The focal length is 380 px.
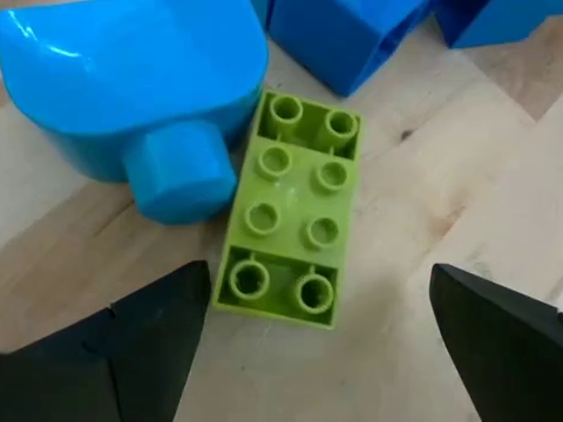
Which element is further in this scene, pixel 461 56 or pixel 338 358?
pixel 461 56

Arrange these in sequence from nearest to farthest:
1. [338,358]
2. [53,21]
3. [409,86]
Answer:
[53,21]
[338,358]
[409,86]

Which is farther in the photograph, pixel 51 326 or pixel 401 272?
pixel 401 272

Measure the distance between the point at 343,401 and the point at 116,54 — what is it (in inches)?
4.36

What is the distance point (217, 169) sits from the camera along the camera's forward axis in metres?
0.096

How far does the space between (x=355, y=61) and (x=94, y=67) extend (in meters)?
0.076

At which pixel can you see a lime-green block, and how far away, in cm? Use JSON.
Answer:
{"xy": [291, 211], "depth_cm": 10.1}

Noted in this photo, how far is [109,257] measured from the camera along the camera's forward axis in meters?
0.109

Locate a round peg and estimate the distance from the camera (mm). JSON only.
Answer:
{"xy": [133, 100], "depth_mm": 90}

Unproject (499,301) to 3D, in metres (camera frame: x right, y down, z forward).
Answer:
(0.046, 0.019, 0.079)

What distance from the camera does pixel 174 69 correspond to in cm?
9.4

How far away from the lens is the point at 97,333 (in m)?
0.064

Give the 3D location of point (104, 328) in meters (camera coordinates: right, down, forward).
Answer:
(-0.031, 0.021, 0.066)

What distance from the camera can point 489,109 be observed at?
14.9 centimetres

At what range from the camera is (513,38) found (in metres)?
0.158

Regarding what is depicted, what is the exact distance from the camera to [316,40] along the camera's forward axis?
12.6 centimetres

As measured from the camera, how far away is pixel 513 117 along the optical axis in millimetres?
150

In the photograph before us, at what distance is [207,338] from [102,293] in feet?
0.104

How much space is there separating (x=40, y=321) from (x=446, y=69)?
163 millimetres
